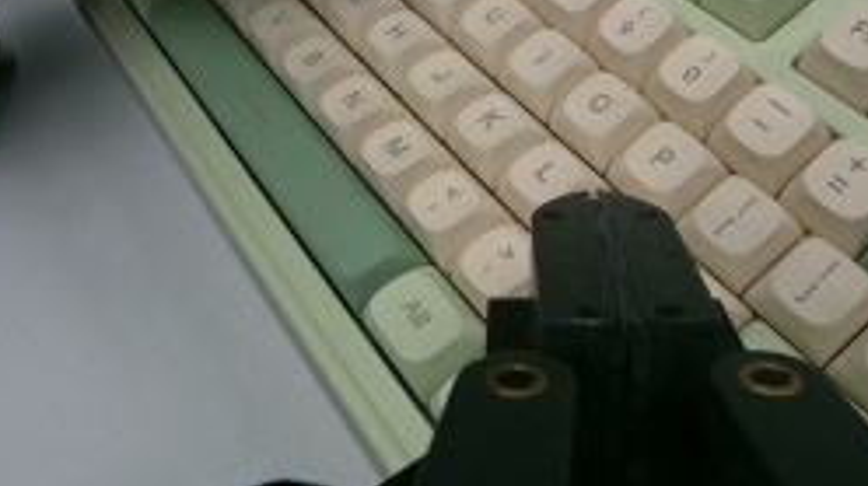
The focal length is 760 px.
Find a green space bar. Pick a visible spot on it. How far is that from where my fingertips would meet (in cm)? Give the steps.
Where the fingertips would meet: at (587, 250), depth ≈ 11.2 cm
Green space bar: at (355, 239), depth ≈ 15.5 cm
Forward = object depth - fingertip depth = 15.5 - 11.2 = 4.3 cm
Right of the fingertips ≈ -4.4 cm
Down from the fingertips ≈ 0.0 cm
Straight-line distance = sqrt(forward^2 + right^2 + down^2) = sqrt(4.3^2 + (-4.4)^2 + 0.0^2) = 6.2 cm
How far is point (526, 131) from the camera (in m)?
0.16
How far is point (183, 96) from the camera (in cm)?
19.3
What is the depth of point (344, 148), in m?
0.17
